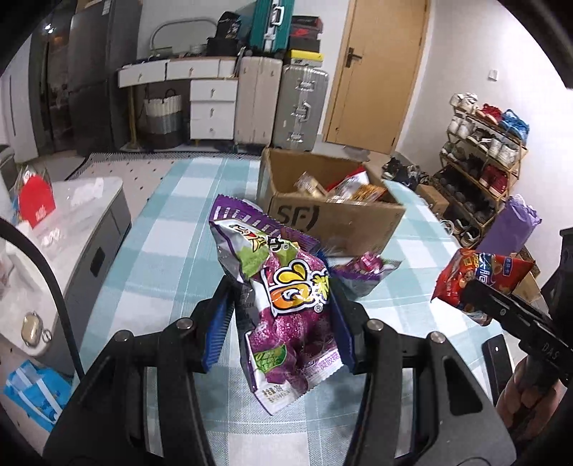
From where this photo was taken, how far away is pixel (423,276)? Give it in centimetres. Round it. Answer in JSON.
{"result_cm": 39}
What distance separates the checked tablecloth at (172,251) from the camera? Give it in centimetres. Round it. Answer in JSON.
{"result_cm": 34}
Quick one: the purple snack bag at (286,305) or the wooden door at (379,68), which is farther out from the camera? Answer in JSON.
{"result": "wooden door"}
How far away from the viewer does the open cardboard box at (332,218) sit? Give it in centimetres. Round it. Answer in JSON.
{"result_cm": 33}
